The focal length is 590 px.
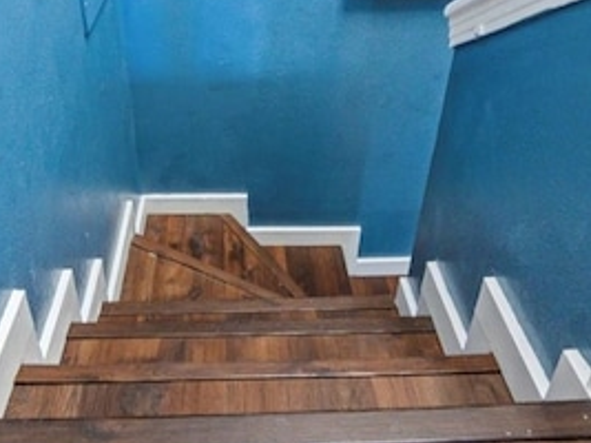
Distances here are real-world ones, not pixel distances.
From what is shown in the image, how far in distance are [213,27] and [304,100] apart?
1.79 feet

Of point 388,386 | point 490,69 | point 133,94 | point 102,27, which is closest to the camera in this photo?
point 388,386

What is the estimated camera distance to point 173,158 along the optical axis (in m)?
2.88

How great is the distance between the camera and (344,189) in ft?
10.1

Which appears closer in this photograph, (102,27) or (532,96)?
(532,96)

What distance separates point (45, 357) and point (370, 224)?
82.3 inches

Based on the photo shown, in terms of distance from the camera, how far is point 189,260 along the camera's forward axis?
259 centimetres

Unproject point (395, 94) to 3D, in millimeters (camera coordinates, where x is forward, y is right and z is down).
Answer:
(2751, 460, -611)

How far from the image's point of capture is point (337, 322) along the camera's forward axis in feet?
5.95

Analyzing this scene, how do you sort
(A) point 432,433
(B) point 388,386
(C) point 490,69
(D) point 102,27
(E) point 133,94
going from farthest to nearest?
(E) point 133,94
(D) point 102,27
(C) point 490,69
(B) point 388,386
(A) point 432,433

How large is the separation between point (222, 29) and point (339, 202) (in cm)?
112

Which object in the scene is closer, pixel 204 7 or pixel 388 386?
pixel 388 386

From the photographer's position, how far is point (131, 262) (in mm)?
2497

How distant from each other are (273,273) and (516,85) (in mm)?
1703

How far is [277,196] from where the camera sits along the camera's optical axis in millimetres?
3070

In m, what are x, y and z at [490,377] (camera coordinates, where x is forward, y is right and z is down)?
(1.36, 0.42, 0.33)

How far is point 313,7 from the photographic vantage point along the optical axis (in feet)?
8.05

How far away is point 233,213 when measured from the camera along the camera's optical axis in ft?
10.1

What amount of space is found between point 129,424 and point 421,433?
0.44m

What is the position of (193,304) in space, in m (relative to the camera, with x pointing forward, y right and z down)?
(2.07, -0.36, 0.28)

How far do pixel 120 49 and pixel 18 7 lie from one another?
1.28 m

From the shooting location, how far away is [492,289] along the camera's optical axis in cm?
146

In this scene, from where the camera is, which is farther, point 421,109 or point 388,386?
point 421,109
